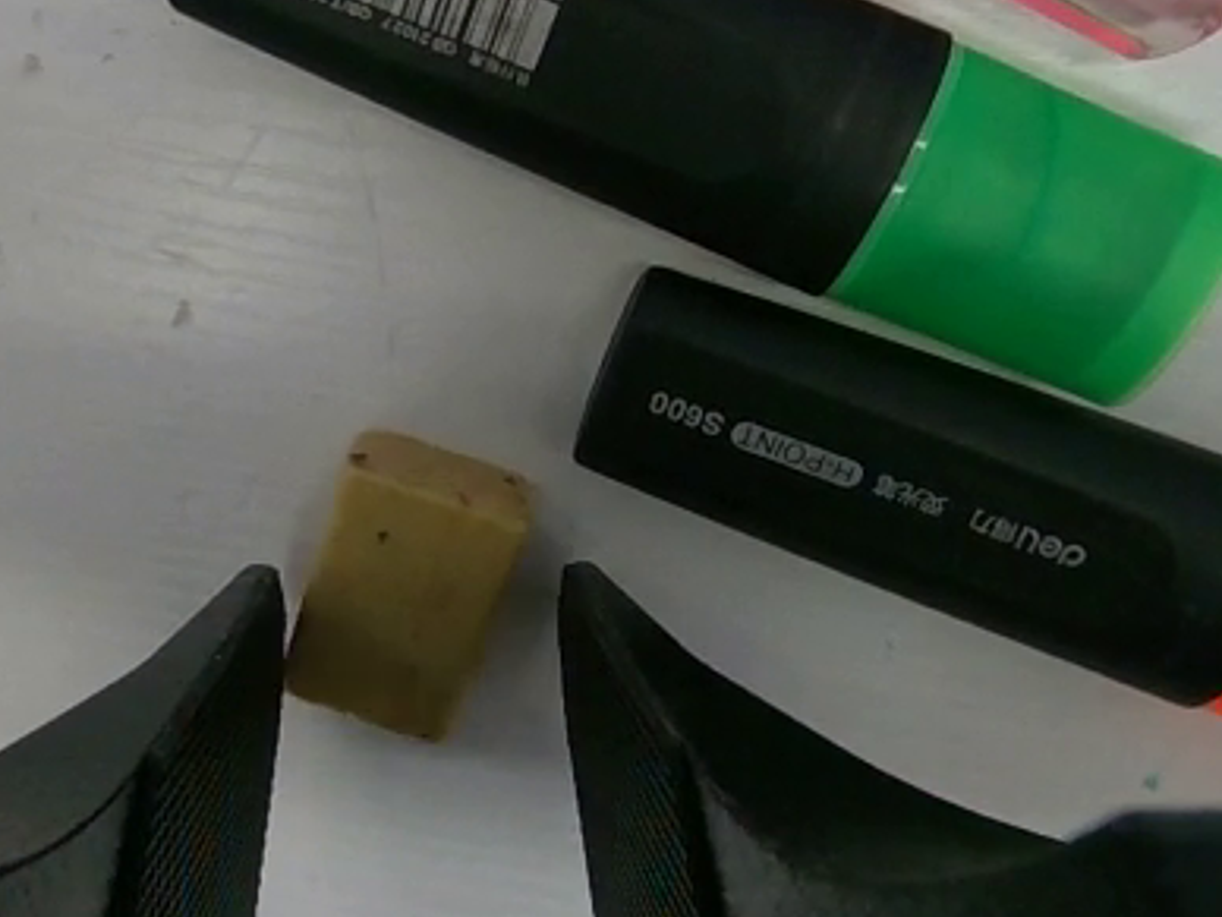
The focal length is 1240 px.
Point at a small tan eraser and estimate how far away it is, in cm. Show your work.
Pixel: (404, 584)
Opposite edges: (363, 717), (451, 451)
Apparent size = sqrt((451 - 363)**2 + (717 - 451)**2) = 280 px
Physical size ~ 3.3 cm
Depth = focal length * physical size / apparent size = 1240 * 3.3 / 280 = 14.6 cm
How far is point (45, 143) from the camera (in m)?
0.139
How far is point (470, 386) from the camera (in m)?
0.143
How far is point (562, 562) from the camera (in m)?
0.150
